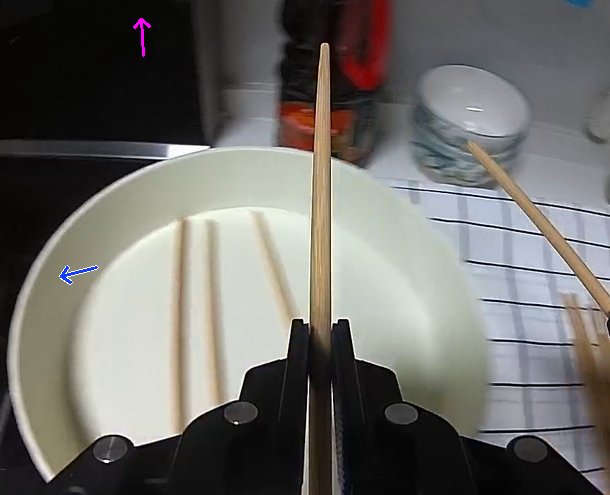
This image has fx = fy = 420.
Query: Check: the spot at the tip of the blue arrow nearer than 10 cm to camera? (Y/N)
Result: N
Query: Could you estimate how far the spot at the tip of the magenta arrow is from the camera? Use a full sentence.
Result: The scene depth at the spot at the tip of the magenta arrow is 31.4 cm.
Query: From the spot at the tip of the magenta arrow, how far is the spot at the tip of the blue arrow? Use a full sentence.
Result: The actual distance between the spot at the tip of the magenta arrow and the spot at the tip of the blue arrow is close to 23.1 cm.
